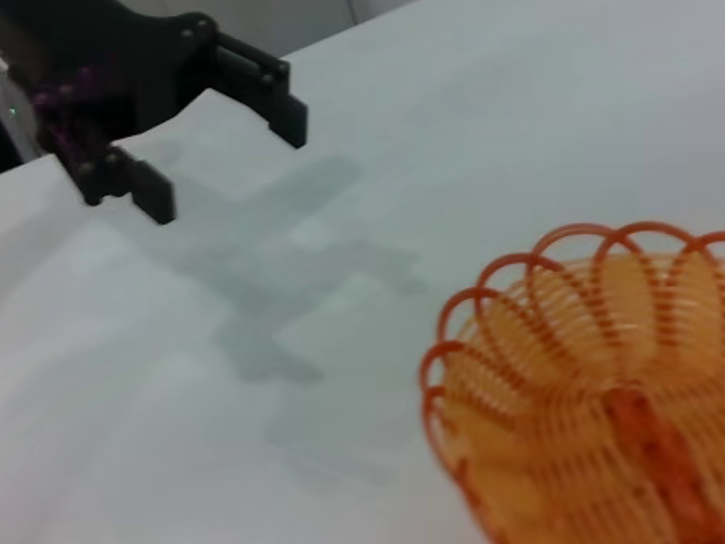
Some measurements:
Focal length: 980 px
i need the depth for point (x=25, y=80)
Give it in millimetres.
386mm.
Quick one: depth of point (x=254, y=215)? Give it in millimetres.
Looks like 588mm.
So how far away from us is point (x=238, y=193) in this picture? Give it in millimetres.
I'd say 618mm.
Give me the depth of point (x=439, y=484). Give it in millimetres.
Roughly 368mm.
